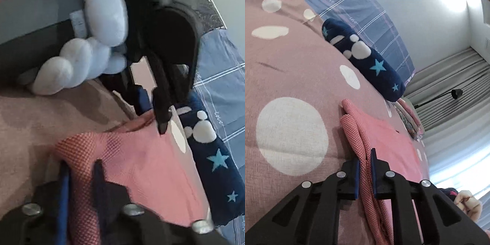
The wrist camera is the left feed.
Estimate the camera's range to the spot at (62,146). Roughly 11.3 centimeters.
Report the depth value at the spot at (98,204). Roughly 9.1 centimeters.
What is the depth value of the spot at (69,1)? Roughly 10.4 centimeters.
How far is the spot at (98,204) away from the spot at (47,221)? Roughly 2.4 centimeters.
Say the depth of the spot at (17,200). Roughly 8.6 centimeters.
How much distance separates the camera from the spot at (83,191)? Roughly 10.4 centimeters.
